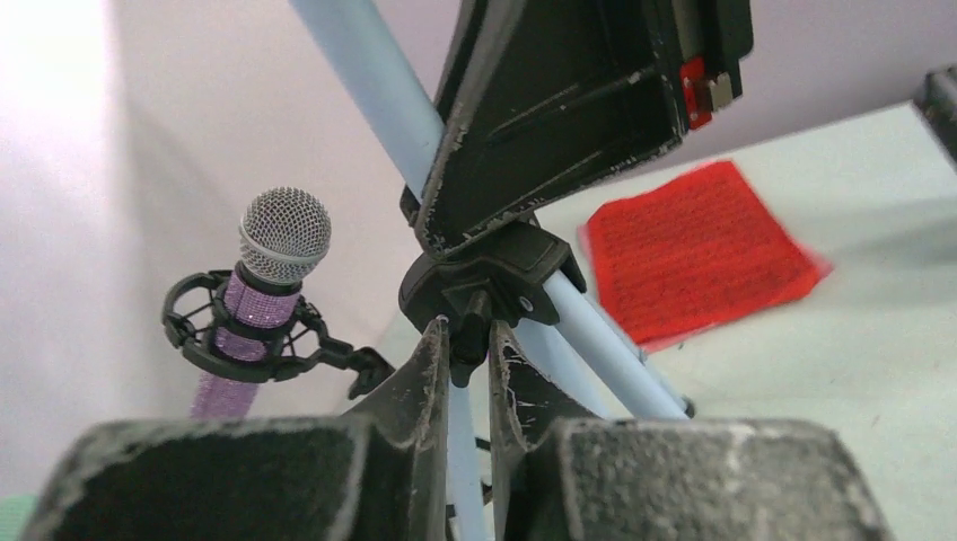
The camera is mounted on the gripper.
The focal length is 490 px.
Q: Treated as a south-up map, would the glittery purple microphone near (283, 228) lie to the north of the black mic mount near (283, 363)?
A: no
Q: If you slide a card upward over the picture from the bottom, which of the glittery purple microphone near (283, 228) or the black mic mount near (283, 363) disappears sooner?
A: the black mic mount
